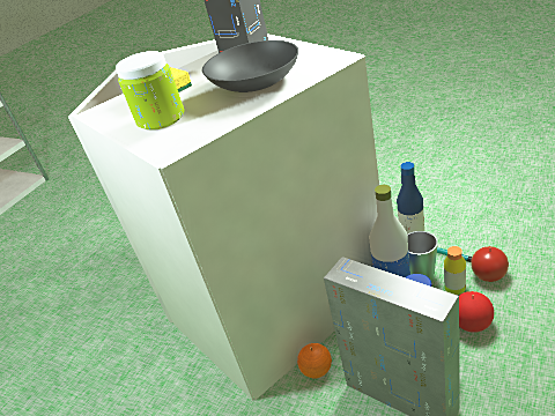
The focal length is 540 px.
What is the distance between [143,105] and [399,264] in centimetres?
57.1

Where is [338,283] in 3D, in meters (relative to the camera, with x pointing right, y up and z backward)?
(0.095, -0.119, -0.837)

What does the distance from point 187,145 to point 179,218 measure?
107mm

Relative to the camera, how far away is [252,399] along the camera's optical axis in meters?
1.040

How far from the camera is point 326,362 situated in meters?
1.021

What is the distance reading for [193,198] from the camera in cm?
77.9

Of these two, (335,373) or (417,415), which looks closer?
(417,415)

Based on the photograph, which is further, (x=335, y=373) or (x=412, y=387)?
(x=335, y=373)

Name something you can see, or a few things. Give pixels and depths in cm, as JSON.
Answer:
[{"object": "jar", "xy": [149, 90], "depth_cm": 79.0}, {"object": "bottle", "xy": [389, 237], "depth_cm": 102.5}, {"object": "bowl", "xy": [251, 65], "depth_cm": 94.2}]

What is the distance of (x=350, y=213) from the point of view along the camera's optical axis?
102.7 centimetres

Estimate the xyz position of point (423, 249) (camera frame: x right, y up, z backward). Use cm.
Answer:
(32.9, -9.2, -118.8)

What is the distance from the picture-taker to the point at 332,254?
1035mm

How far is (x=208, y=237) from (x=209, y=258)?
37 mm

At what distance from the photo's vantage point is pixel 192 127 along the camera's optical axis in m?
0.812

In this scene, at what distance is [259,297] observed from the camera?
94.4 cm

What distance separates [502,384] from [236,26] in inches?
31.83

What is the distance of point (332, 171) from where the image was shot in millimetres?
950
